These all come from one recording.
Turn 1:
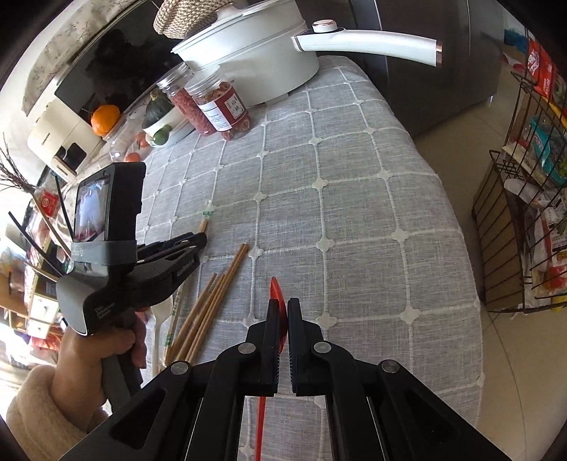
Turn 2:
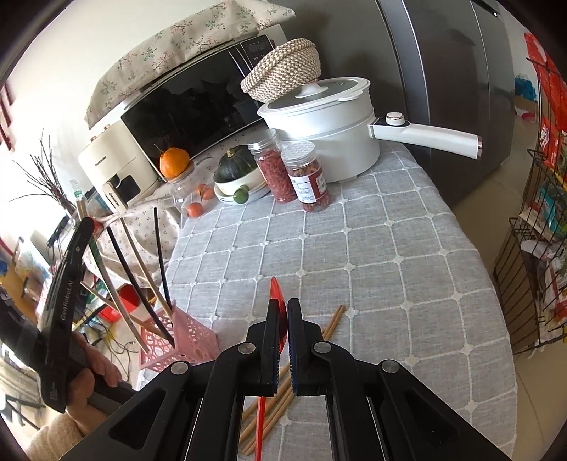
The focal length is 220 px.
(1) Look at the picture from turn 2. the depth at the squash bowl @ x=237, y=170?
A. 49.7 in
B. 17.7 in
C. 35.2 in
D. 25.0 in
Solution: B
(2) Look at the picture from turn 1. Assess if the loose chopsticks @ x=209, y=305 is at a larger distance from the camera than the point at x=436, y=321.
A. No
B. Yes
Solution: B
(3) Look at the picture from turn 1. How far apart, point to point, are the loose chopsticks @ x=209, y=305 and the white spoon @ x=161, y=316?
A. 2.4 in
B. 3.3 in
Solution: B
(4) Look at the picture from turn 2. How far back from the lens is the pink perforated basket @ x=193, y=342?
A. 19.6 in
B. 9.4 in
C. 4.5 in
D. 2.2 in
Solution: B
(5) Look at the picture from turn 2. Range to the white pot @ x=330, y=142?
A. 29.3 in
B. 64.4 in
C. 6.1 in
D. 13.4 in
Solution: D
